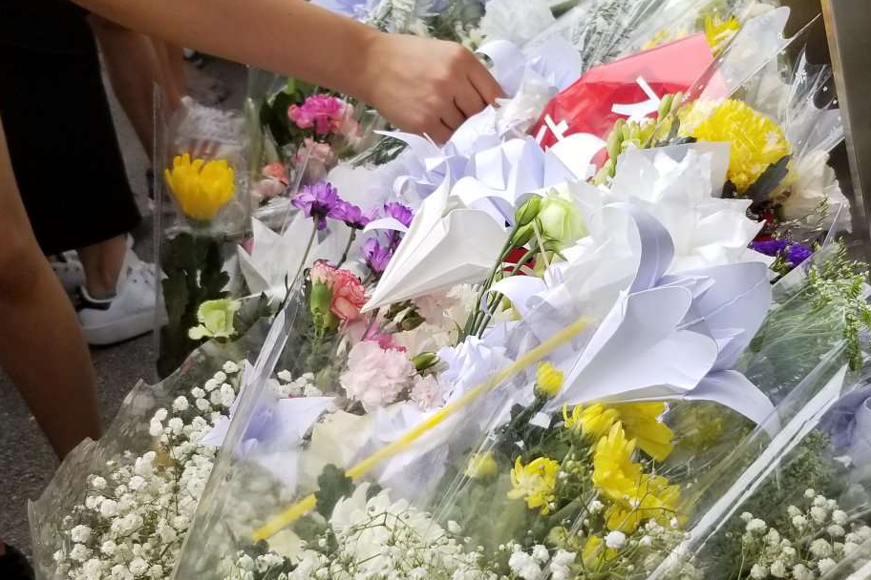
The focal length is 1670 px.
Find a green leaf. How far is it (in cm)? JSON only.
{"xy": [187, 294], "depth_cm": 129.3}
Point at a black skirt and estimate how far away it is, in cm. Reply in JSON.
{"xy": [56, 116], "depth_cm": 192.9}
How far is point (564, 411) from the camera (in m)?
0.893
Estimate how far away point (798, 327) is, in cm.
96.7
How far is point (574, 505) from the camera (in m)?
0.865
